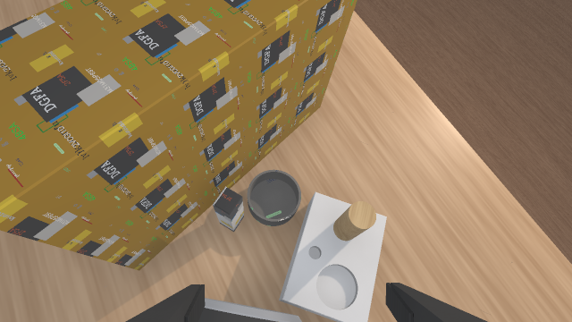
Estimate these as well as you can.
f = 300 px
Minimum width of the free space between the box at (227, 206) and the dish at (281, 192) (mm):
7 mm
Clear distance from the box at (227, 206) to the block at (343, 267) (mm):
56 mm
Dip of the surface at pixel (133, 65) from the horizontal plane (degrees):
0 deg
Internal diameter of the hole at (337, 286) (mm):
34 mm
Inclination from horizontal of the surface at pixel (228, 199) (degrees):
0 deg
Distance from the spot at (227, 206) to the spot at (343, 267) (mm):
110 mm
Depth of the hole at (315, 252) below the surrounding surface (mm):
6 mm
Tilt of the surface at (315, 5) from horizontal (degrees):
90 deg
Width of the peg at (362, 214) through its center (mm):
21 mm
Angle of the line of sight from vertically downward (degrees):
26 deg
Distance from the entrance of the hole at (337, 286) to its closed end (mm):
6 mm
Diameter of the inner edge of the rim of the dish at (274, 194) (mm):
46 mm
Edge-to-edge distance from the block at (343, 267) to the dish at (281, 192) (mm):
9 mm
